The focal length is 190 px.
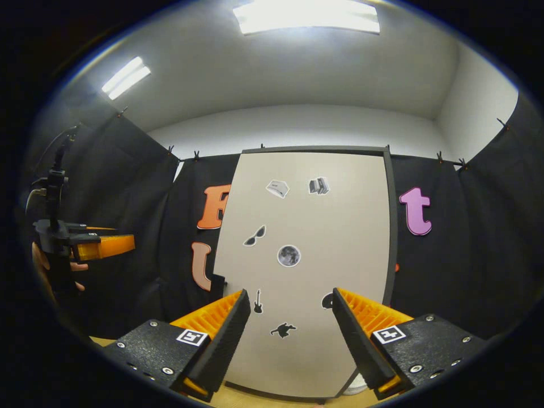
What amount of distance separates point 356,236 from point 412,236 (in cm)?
79.9

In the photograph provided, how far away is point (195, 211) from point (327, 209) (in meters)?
1.197

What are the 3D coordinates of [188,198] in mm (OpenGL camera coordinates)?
(-700, 54, -1404)

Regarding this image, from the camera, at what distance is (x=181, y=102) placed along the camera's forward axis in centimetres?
197.1

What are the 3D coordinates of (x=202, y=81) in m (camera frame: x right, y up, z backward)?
(-0.900, 1.703, -1.629)

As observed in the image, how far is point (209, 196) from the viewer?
138.3cm

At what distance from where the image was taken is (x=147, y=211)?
4.257 feet

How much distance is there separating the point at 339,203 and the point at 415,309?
35.74 inches

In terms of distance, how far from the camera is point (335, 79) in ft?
4.828

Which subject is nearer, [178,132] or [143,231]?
[143,231]

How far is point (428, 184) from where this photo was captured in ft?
2.747

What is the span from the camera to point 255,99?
2021 millimetres

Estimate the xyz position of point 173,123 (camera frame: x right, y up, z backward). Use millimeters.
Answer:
(-1700, 1527, -2465)

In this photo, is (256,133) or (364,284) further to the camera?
(256,133)

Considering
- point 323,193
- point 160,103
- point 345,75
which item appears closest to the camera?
point 323,193

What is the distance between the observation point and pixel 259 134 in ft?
6.849

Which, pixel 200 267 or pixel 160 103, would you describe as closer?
pixel 200 267

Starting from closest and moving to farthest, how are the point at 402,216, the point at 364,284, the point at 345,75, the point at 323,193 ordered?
the point at 364,284 → the point at 323,193 → the point at 402,216 → the point at 345,75

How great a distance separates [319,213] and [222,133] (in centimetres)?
224.3

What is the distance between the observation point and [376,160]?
0.422m

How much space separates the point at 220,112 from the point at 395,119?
7.972ft

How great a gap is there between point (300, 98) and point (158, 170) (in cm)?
189.2

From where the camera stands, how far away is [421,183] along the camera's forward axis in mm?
923
